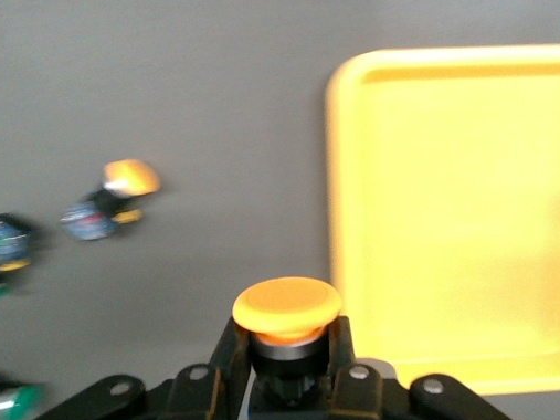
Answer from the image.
Quick one: depth of the surface at (288, 179)? A rough figure will do.
Roughly 16 inches from the viewpoint.
Quick one: depth of the surface at (245, 117)? A rough figure will do.
Roughly 15 inches from the viewpoint.
Quick one: depth of the yellow-capped button at (286, 311)? A rough figure will do.
Roughly 6 inches from the viewpoint.
Quick one: depth of the surface at (477, 106)? A rough figure will do.
Roughly 15 inches from the viewpoint.
